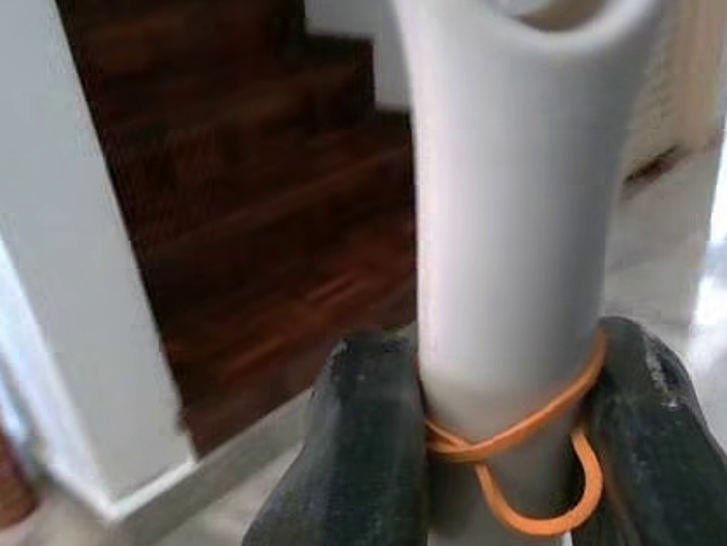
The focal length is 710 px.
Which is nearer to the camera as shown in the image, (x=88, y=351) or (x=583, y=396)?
(x=583, y=396)

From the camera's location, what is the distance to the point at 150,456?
3.471 ft

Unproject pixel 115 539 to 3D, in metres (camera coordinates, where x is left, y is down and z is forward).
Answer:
(0.363, 0.394, 1.068)

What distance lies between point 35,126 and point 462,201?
905mm

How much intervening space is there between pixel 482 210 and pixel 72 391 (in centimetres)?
98.0

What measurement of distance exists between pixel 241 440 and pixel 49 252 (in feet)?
1.414

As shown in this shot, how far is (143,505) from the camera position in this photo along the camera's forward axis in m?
1.052

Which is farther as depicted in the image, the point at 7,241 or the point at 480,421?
the point at 7,241

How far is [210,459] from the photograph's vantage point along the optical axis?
112.3 cm

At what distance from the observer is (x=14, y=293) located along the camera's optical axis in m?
0.903

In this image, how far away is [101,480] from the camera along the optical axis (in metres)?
1.020

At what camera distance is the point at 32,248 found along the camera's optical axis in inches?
35.10

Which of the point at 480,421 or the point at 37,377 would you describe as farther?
the point at 37,377

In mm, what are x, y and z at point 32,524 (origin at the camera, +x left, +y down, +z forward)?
(521, 399, 1162)

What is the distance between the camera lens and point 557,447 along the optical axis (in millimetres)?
72

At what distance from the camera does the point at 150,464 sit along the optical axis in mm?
1062

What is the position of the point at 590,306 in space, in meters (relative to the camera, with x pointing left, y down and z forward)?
(-0.024, 0.003, 0.073)

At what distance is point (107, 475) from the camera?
3.345 ft

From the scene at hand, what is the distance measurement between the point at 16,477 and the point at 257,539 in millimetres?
1243

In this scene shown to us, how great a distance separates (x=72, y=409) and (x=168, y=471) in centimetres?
19.4
